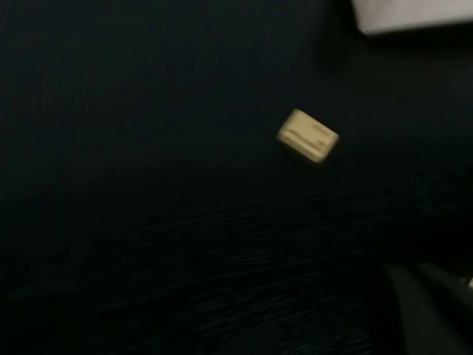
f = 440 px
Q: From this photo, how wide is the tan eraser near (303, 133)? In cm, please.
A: 2.7 cm
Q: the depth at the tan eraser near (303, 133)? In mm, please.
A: 327 mm
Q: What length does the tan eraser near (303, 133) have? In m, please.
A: 0.038 m
